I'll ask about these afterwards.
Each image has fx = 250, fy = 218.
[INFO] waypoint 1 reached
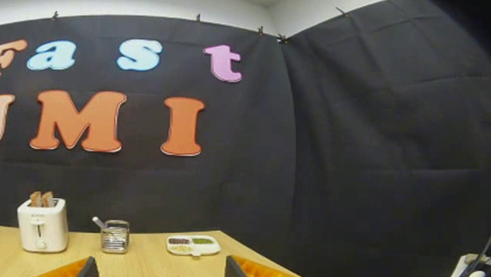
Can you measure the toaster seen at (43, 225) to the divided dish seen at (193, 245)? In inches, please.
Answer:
The distance is about 18.6 inches.
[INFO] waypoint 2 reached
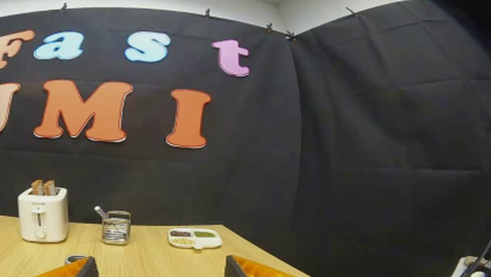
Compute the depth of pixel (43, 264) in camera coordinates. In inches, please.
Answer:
Depth: 13.4 inches.
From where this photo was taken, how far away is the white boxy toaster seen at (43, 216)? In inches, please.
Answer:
It's 17.9 inches away.
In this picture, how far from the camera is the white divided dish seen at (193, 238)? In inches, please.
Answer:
27.6 inches from the camera.
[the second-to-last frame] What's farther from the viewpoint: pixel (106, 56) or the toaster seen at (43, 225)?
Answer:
Pixel (106, 56) is the more distant one.
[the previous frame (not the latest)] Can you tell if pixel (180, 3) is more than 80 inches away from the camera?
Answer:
no
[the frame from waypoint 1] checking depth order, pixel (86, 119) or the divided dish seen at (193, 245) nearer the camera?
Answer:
The divided dish seen at (193, 245) is the nearer one.
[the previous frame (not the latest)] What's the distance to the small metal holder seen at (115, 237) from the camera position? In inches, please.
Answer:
Estimated at 23.2 inches.
